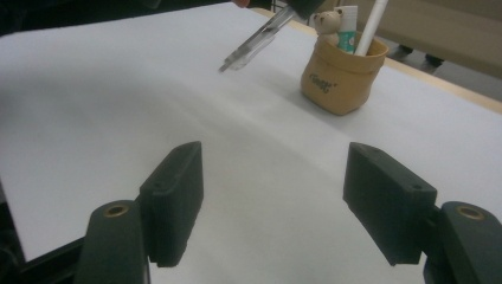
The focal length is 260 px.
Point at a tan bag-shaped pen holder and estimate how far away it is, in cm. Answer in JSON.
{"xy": [339, 76], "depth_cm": 27.9}
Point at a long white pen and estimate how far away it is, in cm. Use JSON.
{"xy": [372, 30], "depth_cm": 28.3}
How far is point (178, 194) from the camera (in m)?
0.071
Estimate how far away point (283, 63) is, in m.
0.406
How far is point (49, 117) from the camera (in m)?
0.262
